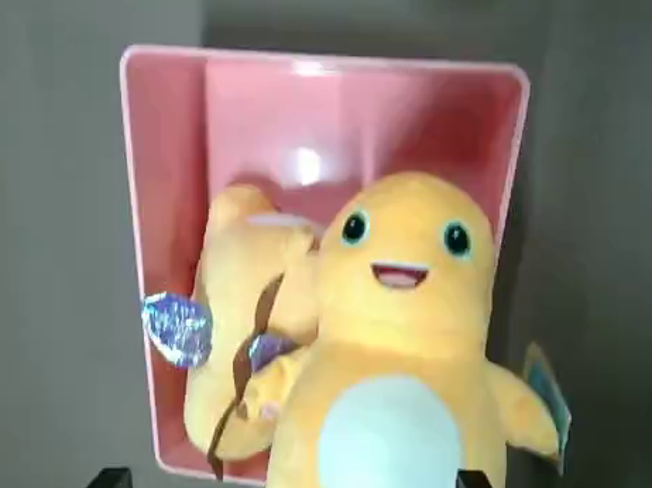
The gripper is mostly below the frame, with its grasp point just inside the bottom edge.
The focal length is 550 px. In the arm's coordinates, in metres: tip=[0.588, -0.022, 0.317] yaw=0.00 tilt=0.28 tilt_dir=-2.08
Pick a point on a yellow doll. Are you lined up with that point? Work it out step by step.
Yellow doll: pixel (395, 402)
Spot straight below the gripper: (357, 289)
Error right in the image ≈ 0.024 m
Error up in the image ≈ -0.052 m
Image right, in the arm's axes = (cos(yaw), sin(yaw)) = (cos(0.00), sin(0.00)) = (1.000, 0.000)
Image up, in the arm's axes = (-sin(yaw), cos(yaw)) = (0.000, 1.000)
Move = error right × image right + error up × image up = 0.024 × (1.000, 0.000) + (-0.052) × (0.000, 1.000) = (0.024, -0.052) m
Target = tip + move = (0.588, -0.022) + (0.024, -0.052) = (0.612, -0.074) m
Distance to move = √(0.024² + (-0.052)²) = 0.057 m
Lined up (within 0.02 m)? 0.057 ≥ 0.02, so no
